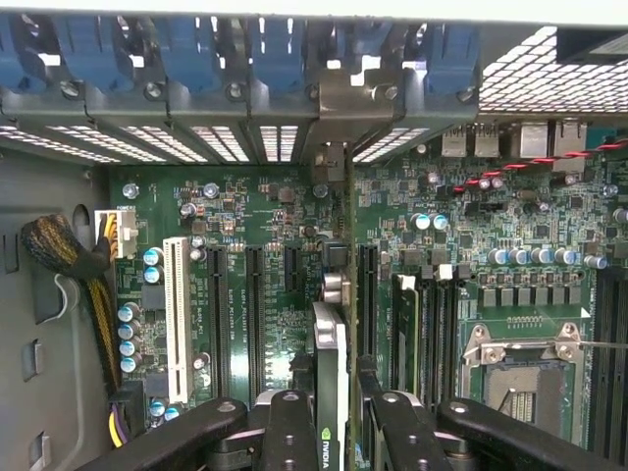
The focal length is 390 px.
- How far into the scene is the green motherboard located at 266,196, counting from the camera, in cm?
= 21.0
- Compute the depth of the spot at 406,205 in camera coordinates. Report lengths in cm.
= 21.6
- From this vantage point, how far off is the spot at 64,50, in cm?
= 8.3
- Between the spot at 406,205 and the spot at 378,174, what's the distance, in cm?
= 2.4
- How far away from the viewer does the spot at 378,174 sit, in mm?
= 214
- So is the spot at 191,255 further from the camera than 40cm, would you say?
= no
